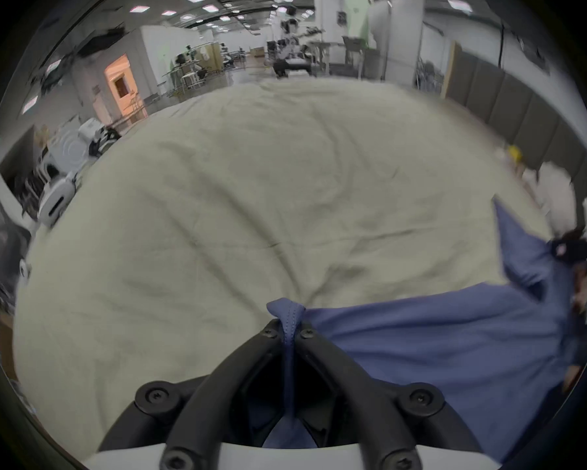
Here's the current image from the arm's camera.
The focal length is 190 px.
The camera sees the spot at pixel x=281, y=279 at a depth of 0.143 m.
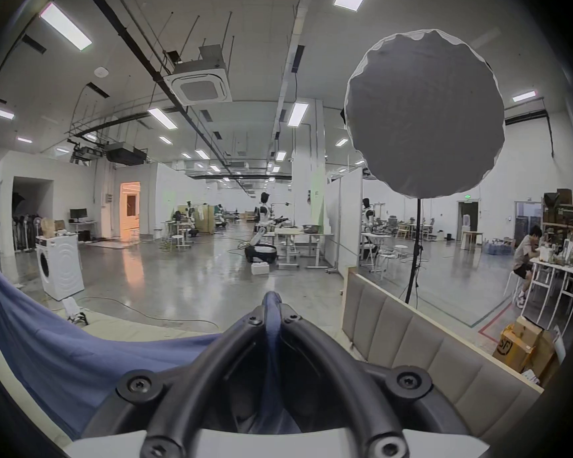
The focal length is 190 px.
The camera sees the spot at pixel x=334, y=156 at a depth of 7.829 m.
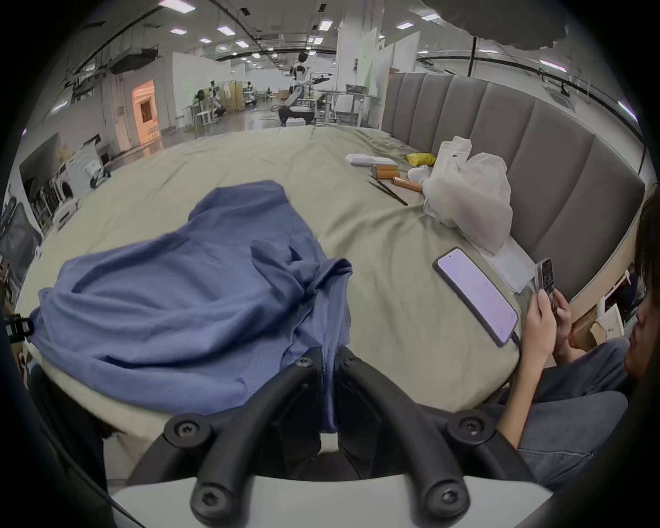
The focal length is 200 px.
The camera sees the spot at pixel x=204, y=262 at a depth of 0.198 m.
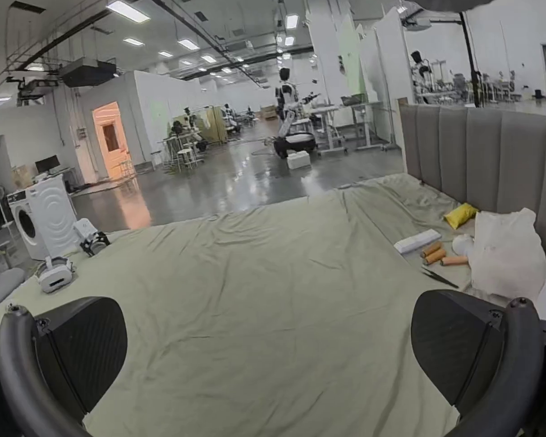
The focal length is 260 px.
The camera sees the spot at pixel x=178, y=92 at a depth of 6.905 m.
